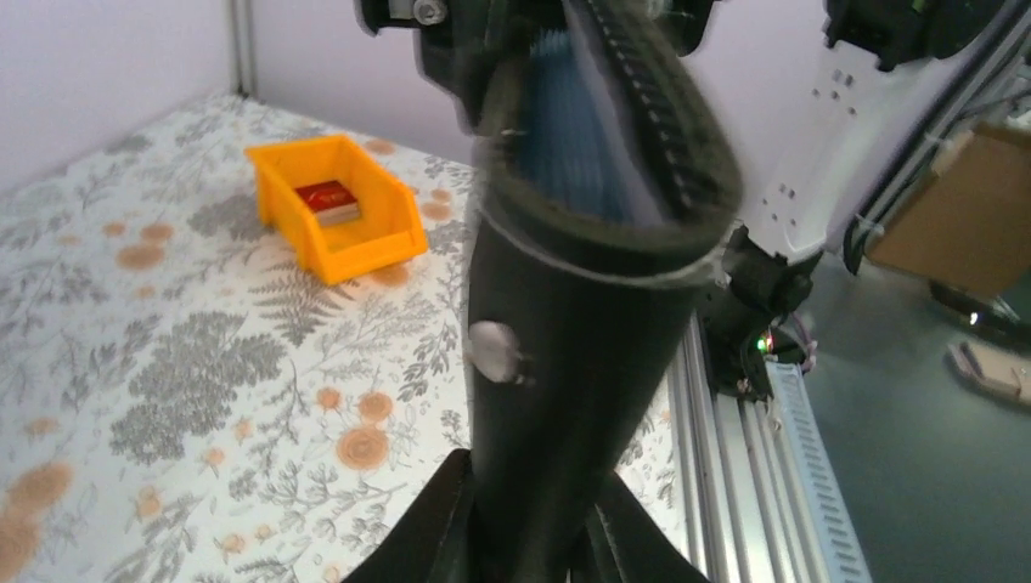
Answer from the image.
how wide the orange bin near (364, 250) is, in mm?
169 millimetres wide.
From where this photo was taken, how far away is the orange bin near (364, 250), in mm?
About 534 millimetres from the camera.
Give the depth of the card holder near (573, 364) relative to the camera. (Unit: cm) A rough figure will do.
Around 5 centimetres.
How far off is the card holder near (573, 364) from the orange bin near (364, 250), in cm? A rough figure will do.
Roughly 51 centimetres in a straight line.
